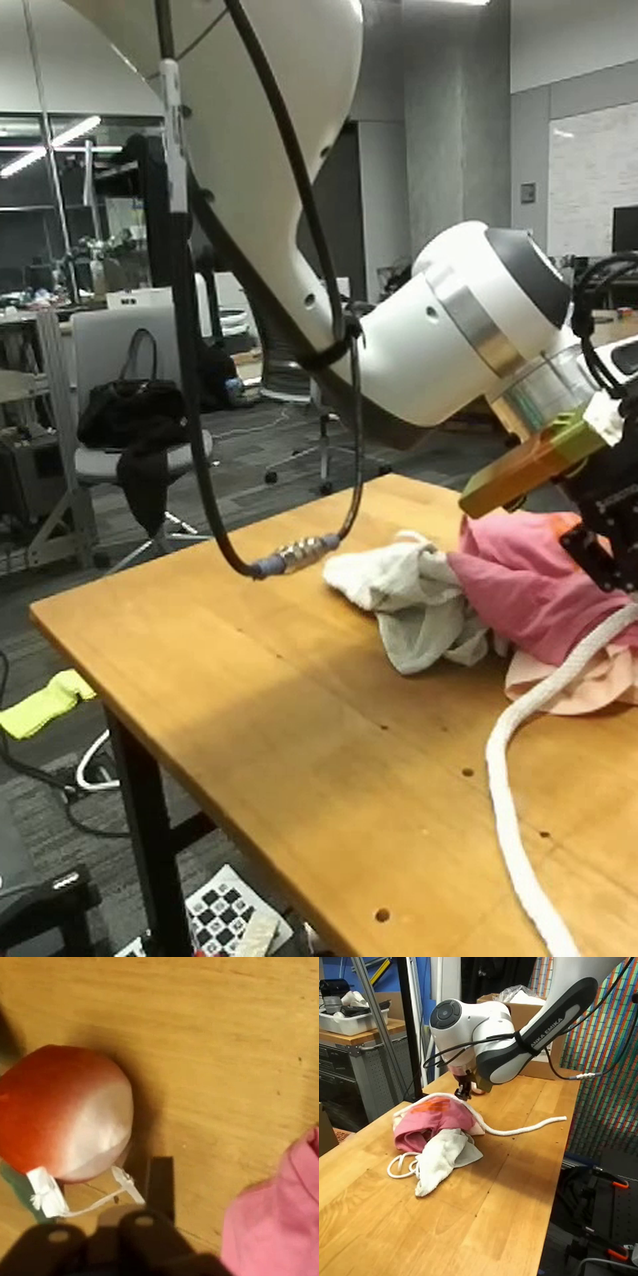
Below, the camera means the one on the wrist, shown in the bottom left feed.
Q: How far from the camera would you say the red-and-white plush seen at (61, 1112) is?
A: About 0.264 meters.
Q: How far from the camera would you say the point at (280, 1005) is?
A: About 0.236 meters.
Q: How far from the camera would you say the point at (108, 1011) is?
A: About 0.302 meters.
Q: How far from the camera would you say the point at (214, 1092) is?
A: About 0.275 meters.
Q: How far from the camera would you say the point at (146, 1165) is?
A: About 0.327 meters.
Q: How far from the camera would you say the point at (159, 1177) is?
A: About 0.149 meters.
